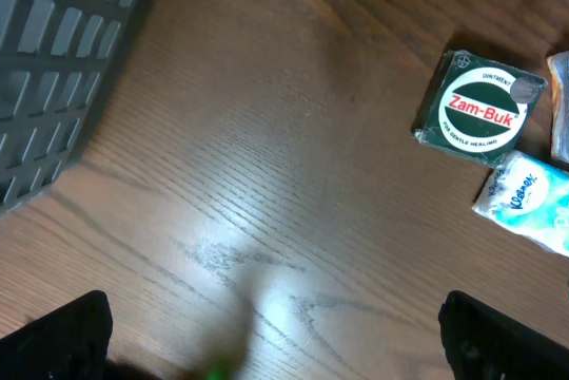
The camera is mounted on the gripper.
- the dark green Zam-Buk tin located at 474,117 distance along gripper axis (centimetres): 16
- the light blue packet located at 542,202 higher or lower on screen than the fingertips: higher
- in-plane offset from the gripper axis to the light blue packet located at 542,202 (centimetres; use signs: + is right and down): (19, 4)
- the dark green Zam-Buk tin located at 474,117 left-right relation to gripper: right
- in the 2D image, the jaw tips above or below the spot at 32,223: below
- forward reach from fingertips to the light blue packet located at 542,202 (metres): 0.14
